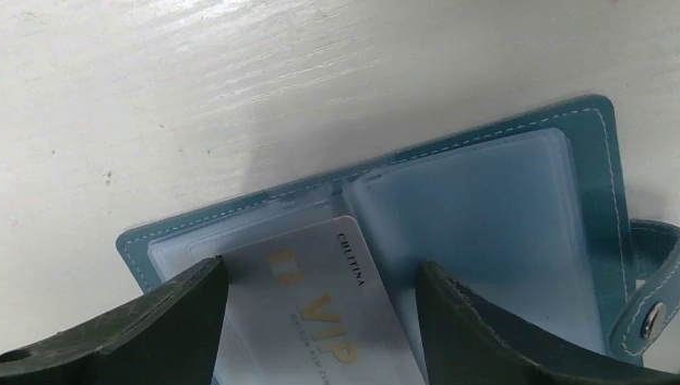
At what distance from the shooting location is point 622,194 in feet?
0.445

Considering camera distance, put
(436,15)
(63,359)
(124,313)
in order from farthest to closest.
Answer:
(436,15), (124,313), (63,359)

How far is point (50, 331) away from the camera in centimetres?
18.4

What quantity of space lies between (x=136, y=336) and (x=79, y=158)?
9.2 centimetres

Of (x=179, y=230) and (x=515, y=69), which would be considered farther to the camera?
(x=179, y=230)

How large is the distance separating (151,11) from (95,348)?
9.4 cm

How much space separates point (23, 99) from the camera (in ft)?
0.478

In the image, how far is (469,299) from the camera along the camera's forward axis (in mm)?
105

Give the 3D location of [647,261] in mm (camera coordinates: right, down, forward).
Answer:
(92, 21, 140)

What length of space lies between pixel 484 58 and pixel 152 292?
0.102m

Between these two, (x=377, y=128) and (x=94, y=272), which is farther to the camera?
(x=94, y=272)

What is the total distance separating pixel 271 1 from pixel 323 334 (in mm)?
102

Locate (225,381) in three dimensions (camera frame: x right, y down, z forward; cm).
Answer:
(-4.3, 7.1, 17.4)

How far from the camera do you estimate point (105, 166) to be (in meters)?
0.152

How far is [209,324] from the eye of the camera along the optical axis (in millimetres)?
125

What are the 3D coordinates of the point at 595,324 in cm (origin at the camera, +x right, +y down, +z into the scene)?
(7.8, 4.1, 14.3)

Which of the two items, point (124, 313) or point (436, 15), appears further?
point (436, 15)

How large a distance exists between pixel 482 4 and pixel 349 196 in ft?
0.205

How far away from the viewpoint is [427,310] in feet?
0.410

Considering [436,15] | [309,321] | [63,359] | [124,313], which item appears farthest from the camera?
[309,321]

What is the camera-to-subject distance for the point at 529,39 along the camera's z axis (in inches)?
4.87

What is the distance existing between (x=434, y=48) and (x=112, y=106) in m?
0.096

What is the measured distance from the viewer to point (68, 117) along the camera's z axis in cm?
14.6
